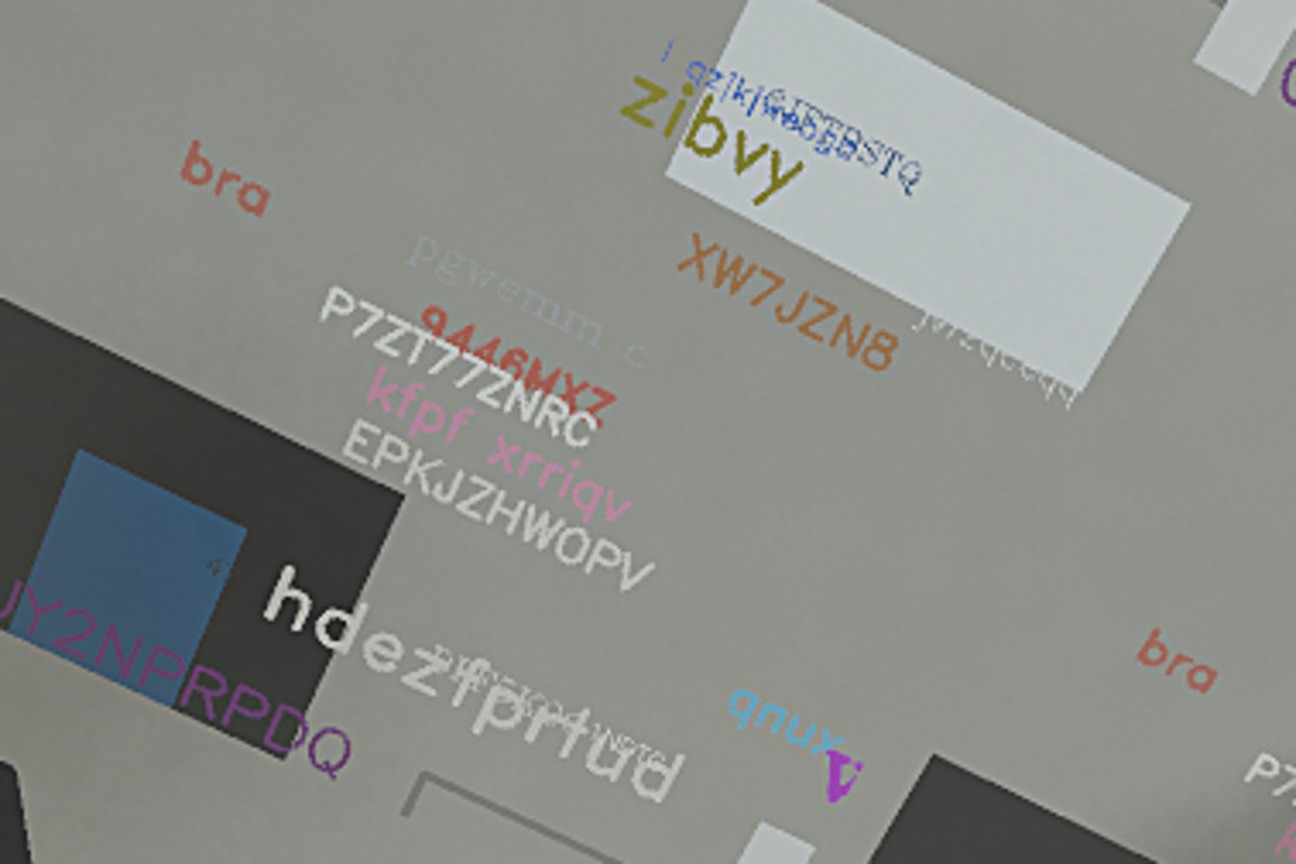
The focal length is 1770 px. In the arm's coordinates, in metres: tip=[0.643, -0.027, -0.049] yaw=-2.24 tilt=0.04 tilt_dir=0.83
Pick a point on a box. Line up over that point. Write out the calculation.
Box: pixel (804, 574)
Going straight down, the gripper lands at: (793, 713)
Error right in the image ~ 0.000 m
Error up in the image ~ 0.013 m
Image right, in the arm's axes = (cos(yaw), sin(yaw)) = (cos(-2.24), sin(-2.24)) = (-0.620, -0.784)
Image up, in the arm's axes = (-sin(yaw), cos(yaw)) = (0.784, -0.620)
Move = error right * image right + error up * image up = 0.000 * (-0.620, -0.784) + 0.013 * (0.784, -0.620) = (0.010, -0.008) m
Target = tip + move = (0.643, -0.027) + (0.010, -0.008) = (0.653, -0.035) m
Length of the move = sqrt(0.010**2 + (-0.008)**2) = 0.013 m
Lined up before the move (within 0.02 m)? 0.013 < 0.02, so yes
